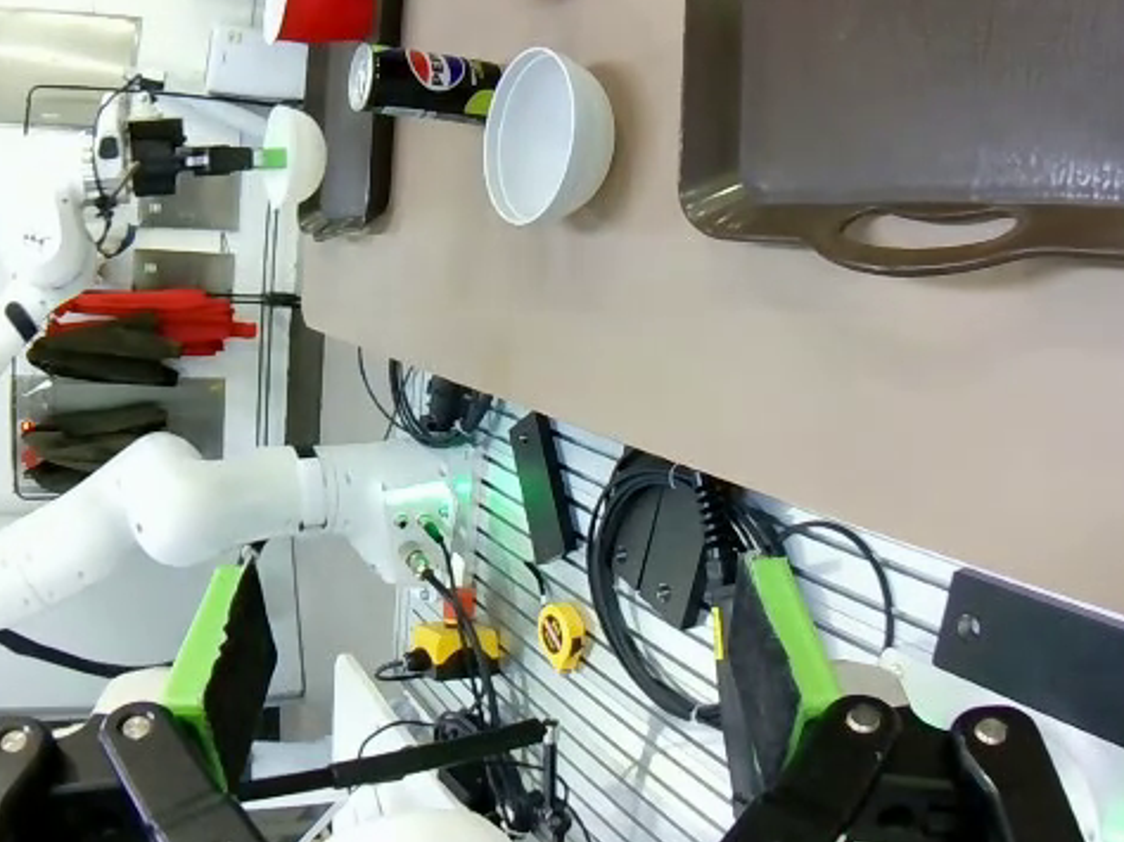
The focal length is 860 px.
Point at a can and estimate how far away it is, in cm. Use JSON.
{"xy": [399, 81], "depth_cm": 60.9}
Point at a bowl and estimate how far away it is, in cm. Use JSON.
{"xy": [532, 110], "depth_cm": 57.1}
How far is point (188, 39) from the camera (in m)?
3.724
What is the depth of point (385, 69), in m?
0.602
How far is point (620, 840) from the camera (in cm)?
73.4
